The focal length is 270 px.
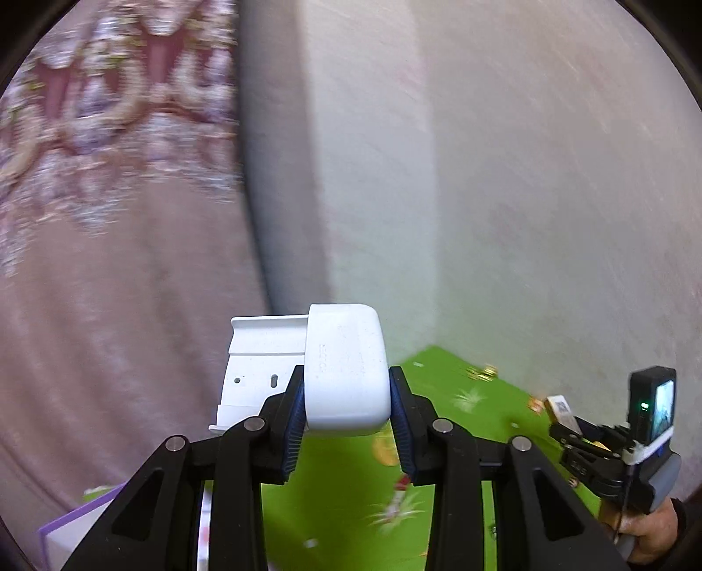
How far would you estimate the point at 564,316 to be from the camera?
30.7cm

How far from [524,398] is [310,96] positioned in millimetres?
595

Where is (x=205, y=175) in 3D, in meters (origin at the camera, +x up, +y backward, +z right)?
(0.218, -0.383, -0.241)

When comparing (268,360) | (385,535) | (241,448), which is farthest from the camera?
(385,535)

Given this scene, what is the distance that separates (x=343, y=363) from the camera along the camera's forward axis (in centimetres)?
11.1

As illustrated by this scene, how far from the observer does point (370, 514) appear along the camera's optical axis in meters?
0.265

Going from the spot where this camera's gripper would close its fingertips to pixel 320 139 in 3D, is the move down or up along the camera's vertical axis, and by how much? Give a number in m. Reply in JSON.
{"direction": "up", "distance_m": 0.245}

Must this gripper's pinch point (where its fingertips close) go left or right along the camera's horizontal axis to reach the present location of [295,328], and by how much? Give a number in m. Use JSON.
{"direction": "left", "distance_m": 0.029}

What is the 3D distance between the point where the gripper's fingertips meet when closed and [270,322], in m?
0.055

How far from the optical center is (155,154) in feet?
1.170

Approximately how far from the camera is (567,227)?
268 mm

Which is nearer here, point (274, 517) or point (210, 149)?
point (274, 517)

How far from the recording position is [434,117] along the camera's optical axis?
1.208 ft

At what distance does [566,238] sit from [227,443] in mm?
415

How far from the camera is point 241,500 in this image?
0.153 ft

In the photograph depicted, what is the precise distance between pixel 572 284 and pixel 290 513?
1.616 feet

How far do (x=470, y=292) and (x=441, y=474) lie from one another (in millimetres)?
443

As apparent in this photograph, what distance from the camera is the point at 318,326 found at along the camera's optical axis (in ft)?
0.420

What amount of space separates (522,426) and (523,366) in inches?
4.20

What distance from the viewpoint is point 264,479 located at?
0.065m

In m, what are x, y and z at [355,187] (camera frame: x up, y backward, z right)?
(0.161, -0.355, 0.012)

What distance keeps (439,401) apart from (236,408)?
1.319 ft

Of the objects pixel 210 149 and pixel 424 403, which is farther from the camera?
pixel 210 149

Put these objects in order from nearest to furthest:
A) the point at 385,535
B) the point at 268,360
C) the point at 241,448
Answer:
the point at 241,448
the point at 268,360
the point at 385,535

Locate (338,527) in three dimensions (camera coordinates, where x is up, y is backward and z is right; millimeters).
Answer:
(-277, -250, -10)

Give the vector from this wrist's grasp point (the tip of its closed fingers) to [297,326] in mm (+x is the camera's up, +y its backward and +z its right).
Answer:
(21, -23, -28)
